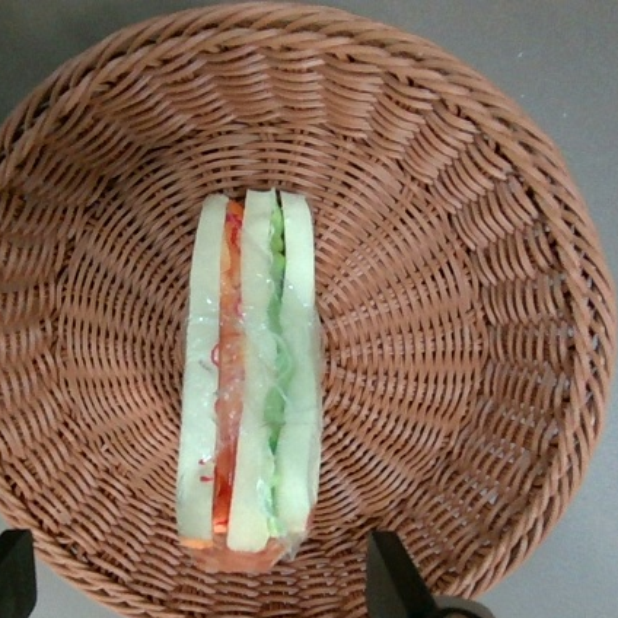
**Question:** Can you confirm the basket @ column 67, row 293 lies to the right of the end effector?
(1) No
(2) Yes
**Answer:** 1

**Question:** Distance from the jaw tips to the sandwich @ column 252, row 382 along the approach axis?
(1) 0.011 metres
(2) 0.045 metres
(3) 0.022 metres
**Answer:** 2

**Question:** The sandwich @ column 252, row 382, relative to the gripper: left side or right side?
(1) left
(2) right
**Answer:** 2

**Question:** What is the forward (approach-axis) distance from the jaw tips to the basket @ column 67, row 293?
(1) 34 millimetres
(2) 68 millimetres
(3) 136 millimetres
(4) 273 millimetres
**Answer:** 3

